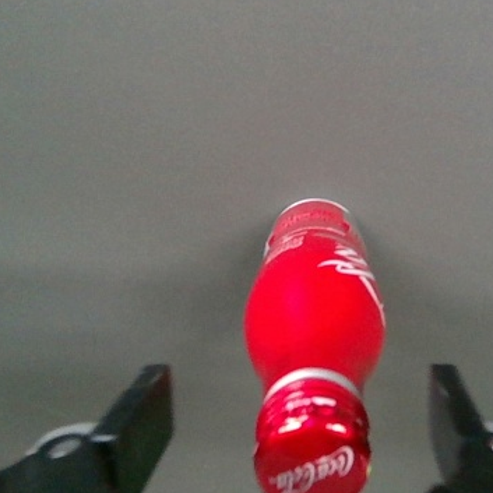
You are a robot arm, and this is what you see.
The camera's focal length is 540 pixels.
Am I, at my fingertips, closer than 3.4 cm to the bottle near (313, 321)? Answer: Yes
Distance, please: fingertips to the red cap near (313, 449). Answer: Looks like 0.031 m.
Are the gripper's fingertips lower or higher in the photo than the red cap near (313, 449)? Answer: The gripper's fingertips are higher in the photo.
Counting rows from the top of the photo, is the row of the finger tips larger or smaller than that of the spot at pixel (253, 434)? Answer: The row number is smaller for the finger tips.
